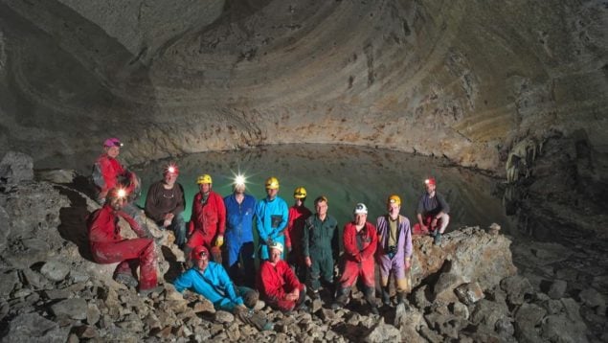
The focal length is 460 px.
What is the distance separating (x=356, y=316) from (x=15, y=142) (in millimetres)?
13691

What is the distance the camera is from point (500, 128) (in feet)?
51.6

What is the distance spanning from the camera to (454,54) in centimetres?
1616

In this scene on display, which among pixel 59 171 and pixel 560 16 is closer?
pixel 59 171

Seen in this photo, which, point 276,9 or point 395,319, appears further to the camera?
point 276,9

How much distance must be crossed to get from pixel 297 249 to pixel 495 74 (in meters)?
11.7

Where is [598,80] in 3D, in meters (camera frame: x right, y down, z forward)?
(7.63, -2.34, 11.81)

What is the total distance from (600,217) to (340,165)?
28.0ft

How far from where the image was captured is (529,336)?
543 cm

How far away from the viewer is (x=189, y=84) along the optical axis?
18.5 metres

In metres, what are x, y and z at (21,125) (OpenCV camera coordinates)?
(-9.14, -1.50, 14.77)

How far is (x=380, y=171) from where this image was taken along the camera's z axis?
16109 millimetres

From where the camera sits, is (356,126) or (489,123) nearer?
(489,123)

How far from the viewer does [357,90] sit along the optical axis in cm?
1945

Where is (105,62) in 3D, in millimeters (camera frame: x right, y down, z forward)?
(-7092, -3889, 16344)

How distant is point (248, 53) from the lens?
18.8m

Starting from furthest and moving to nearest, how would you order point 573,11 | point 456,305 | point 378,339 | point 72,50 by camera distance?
point 72,50 → point 573,11 → point 456,305 → point 378,339

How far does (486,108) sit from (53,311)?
15.2 meters

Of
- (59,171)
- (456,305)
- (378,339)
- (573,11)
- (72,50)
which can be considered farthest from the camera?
(72,50)

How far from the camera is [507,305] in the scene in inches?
236

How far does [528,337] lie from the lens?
5.43 metres

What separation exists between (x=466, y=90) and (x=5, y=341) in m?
15.9

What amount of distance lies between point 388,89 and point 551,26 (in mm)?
7287
